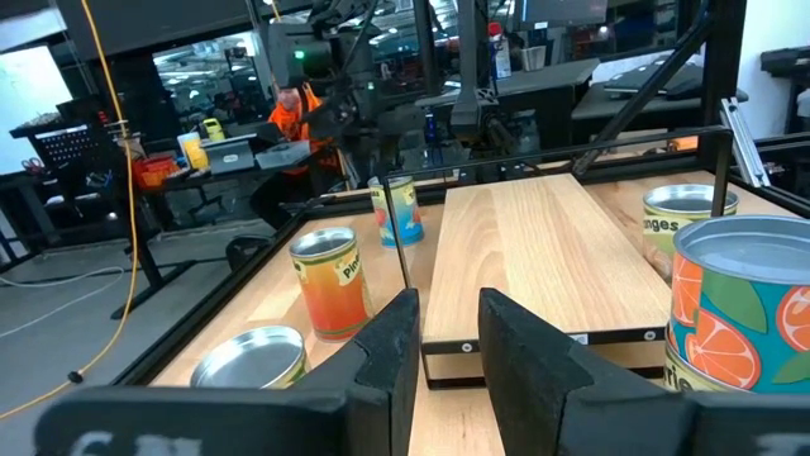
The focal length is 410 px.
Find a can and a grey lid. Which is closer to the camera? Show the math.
Can: pixel (324, 252), depth ≈ 38.4 cm
Grey lid: pixel (752, 247), depth ≈ 17.9 cm
Depths: 17.9 < 38.4
Closer to the camera: grey lid
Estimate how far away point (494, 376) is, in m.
0.09
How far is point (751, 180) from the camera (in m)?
0.58
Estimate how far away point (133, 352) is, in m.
2.20
